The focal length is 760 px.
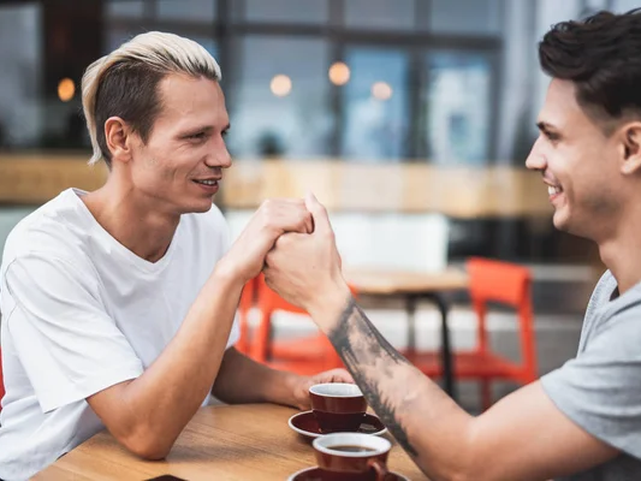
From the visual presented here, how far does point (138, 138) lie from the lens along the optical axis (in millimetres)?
1725

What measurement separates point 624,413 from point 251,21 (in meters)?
6.09

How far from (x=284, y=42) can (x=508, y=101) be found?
201 centimetres

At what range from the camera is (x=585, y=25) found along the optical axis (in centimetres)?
119

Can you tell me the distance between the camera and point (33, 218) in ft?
5.22

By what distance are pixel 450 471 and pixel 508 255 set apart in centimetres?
587

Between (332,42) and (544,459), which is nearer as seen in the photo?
(544,459)

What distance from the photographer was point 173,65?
1.70 metres

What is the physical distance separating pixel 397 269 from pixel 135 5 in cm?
381

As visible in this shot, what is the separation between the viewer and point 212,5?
6636 millimetres

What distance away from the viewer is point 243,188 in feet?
22.1

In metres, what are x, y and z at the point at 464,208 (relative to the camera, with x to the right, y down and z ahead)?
(1.29, -0.28, 6.78)

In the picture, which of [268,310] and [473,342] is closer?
[268,310]

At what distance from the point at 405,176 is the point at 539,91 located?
134 centimetres

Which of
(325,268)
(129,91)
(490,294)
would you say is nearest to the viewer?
(325,268)

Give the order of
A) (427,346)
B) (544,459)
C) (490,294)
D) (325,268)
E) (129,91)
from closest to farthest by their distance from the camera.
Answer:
(544,459), (325,268), (129,91), (490,294), (427,346)

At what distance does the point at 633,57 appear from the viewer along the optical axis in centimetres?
112

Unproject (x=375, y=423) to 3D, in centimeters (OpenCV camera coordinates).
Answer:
(11, 35, 146)

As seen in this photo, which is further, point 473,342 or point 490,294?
point 473,342

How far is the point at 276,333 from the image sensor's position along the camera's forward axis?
6565 millimetres

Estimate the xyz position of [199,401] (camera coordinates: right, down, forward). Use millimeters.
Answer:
(-218, 288, 1373)

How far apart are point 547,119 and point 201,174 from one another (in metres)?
0.81

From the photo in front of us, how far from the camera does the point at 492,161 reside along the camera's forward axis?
6.67m
